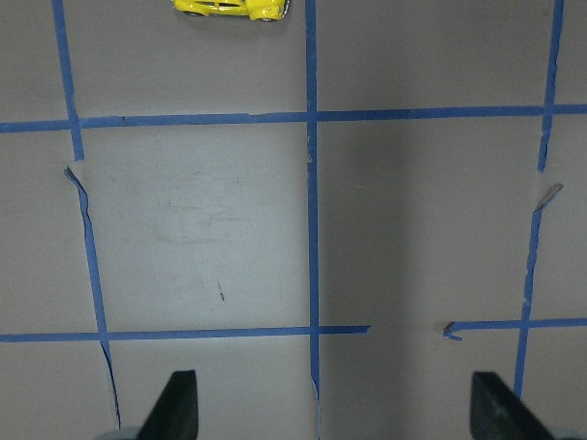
Q: How far back from the lens is the surface at [93, 12] in centimeters?
A: 42.9 cm
Q: With the surface at [247, 7] as zero, what's the depth of the surface at [391, 259] in centimeters?
A: 8.1 cm
Q: What's the z-distance of the surface at [370, 50] from the camera in centimeters?
A: 43.8 cm
Q: If you stretched a string from the surface at [391, 259] straight to the surface at [269, 374], how long would it be in centimeters?
A: 19.7 cm
Q: How far apart are the surface at [247, 7] and the surface at [93, 12] in real space, point to point in centimeters?
A: 15.0 cm
Q: The surface at [269, 374]: less than 28 cm from camera? Yes or no?
A: no
Q: The surface at [133, 156] — depth in centimeters?
A: 46.3 cm
